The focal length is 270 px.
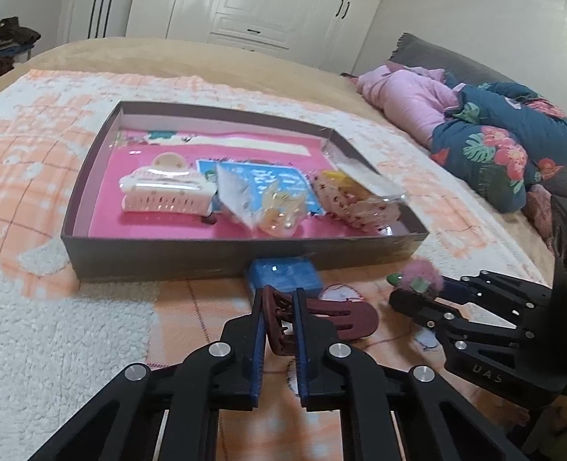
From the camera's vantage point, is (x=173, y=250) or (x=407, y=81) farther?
(x=407, y=81)

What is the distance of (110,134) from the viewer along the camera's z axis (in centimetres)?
22.3

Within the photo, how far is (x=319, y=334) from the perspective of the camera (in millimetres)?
90

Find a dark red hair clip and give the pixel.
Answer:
[331,316]

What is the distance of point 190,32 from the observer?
1863 mm

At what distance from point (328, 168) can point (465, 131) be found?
572mm

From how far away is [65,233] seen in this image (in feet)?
0.367

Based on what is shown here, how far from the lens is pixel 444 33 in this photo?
1.476 m

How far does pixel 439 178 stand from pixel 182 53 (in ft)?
2.986

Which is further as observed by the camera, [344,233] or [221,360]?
[344,233]

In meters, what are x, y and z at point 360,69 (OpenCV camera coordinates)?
(0.835, -1.721, 2.463)

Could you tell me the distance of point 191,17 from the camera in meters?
1.756

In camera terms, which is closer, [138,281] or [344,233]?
[138,281]

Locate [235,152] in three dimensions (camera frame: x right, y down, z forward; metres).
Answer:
(-0.056, -0.091, 0.304)

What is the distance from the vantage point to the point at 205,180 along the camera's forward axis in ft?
0.659

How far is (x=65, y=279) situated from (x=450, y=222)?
46.4cm

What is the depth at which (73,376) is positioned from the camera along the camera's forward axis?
0.291 ft

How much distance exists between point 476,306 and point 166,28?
8.903 feet
